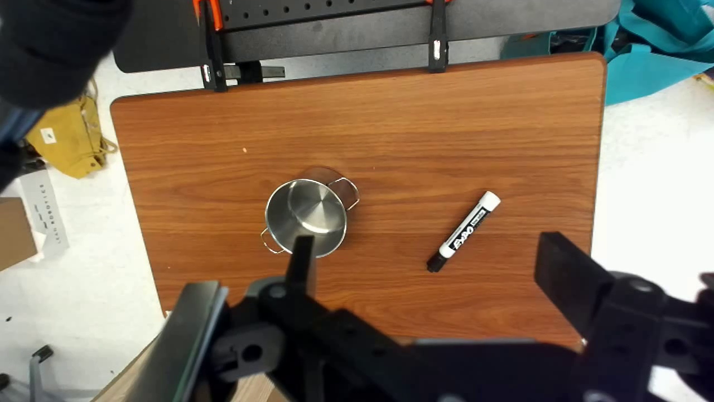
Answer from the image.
**Tell me the distance between the camera and the point at (134, 188). Round it. Write numbers in words.**
fifty-seven centimetres

**Please report the distance between the lens and the point at (395, 96). Round it. Write numbers in words.**
forty-six centimetres

**Which is farther out, the point at (588, 372) or the point at (201, 65)?**
the point at (201, 65)

**what is distance of the point at (496, 371) to the camera
Round it. Write numbers in words.**
eight centimetres

**So how far away from us is the point at (50, 273) in this picture? Round it. Write numbers in words.**
one hundred seventy centimetres

**i need the depth for the point at (649, 243)
Round it. Write numbers in words.**
one hundred twenty centimetres

**The point at (496, 371) to the point at (649, 243), how far? Round it. Write numbers in words.**
one hundred thirty-nine centimetres

**Find the real distance, not the image one, between the point at (395, 96) and the point at (588, 372). Round it. Write numbers in words.**
forty-two centimetres

